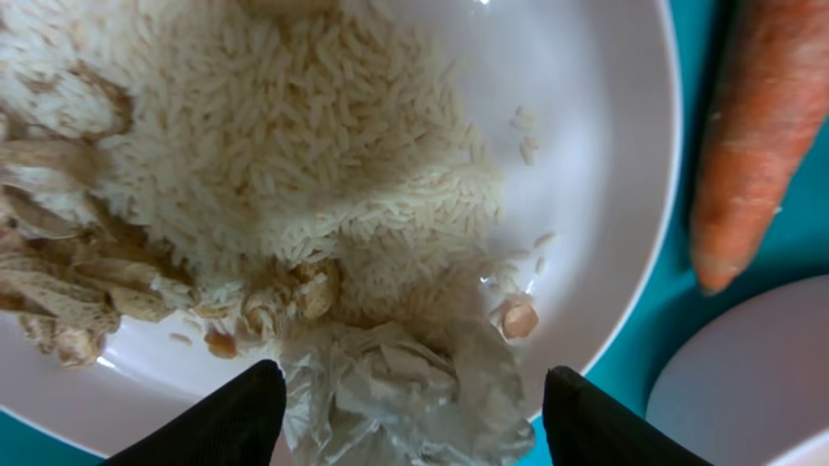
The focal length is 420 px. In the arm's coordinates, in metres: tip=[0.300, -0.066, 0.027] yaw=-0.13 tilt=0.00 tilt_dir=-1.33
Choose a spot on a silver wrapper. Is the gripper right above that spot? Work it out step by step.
Silver wrapper: at (403, 396)
Spot straight below the gripper: (411, 383)
Offset right in the image: about -0.001 m
Offset up in the image: about 0.000 m
Image right, in the arm's axes = (cos(yaw), sin(yaw)) = (cos(-0.13), sin(-0.13)) = (0.992, -0.130)
Image up, in the arm's axes = (-sin(yaw), cos(yaw)) = (0.130, 0.992)
Move = offset right * image right + offset up * image up = -0.001 * (0.992, -0.130) + 0.000 * (0.130, 0.992) = (-0.001, 0.000) m
Goal = tip + move = (0.300, -0.066) + (-0.001, 0.000) = (0.299, -0.066) m
Distance to move = sqrt((-0.001)^2 + 0.000^2) = 0.001 m
Lined up (within 0.02 m)? 0.001 < 0.02, so yes
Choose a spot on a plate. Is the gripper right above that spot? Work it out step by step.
Plate: at (609, 194)
Spot straight below the gripper: (411, 383)
Offset right in the image: about 0.047 m
Offset up in the image: about 0.037 m
Image right, in the arm's axes = (cos(yaw), sin(yaw)) = (cos(-0.13), sin(-0.13)) = (0.992, -0.130)
Image up, in the arm's axes = (-sin(yaw), cos(yaw)) = (0.130, 0.992)
Move = offset right * image right + offset up * image up = 0.047 * (0.992, -0.130) + 0.037 * (0.130, 0.992) = (0.051, 0.031) m
Goal = tip + move = (0.300, -0.066) + (0.051, 0.031) = (0.351, -0.035) m
Distance to move = sqrt(0.051^2 + 0.031^2) = 0.060 m
Lined up (within 0.02 m)? 0.060 >= 0.02, so no
